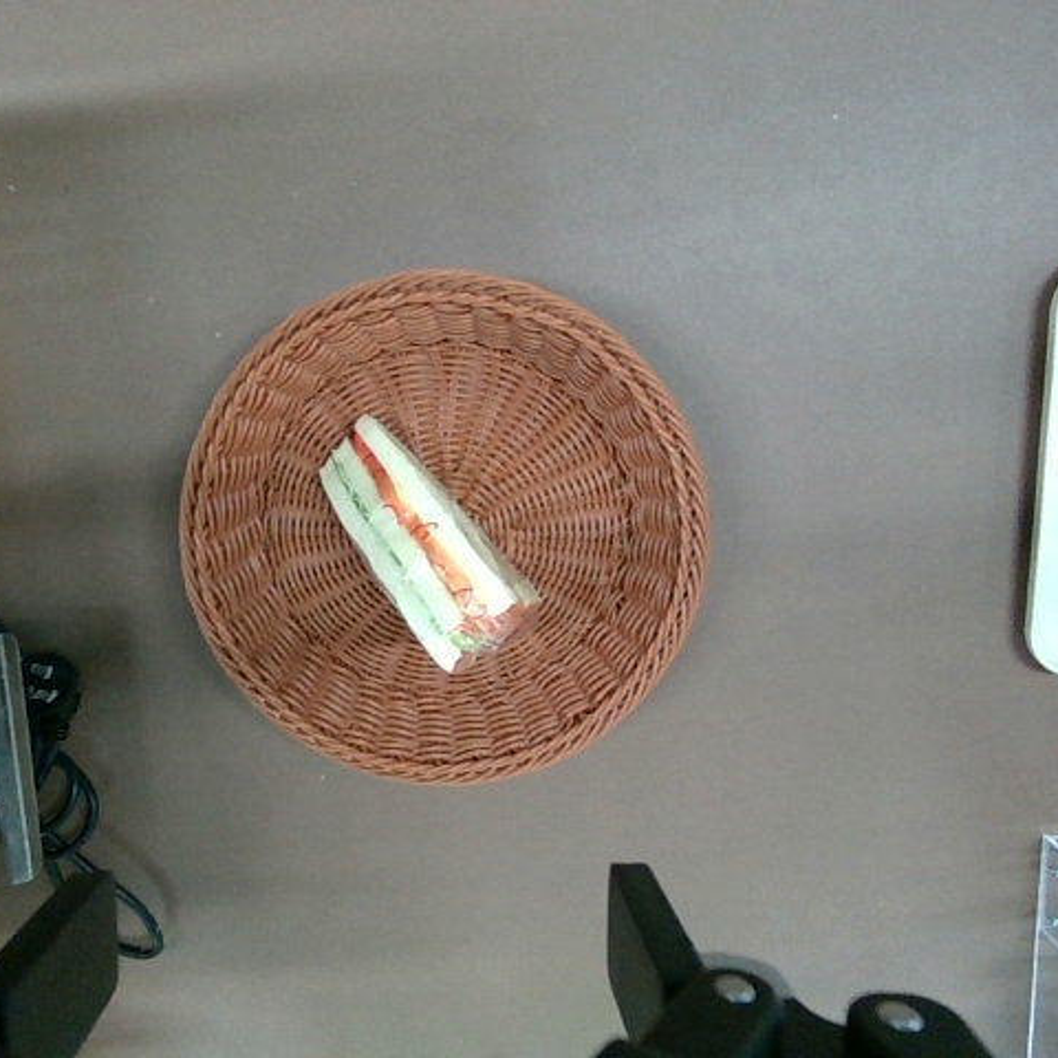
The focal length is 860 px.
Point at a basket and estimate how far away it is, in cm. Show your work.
Position in the image: (512, 391)
Endpoints: (260, 343), (628, 711)
Size in pixels = sqrt((628 - 260)^2 + (711 - 343)^2) = 520 px
True size: about 28.9 cm
Distance = focal length * true size / size in pixels = 860 * 28.9 / 520 = 47.8 cm
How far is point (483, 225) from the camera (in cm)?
48.4
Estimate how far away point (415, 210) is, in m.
0.482
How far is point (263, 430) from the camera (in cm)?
48.1
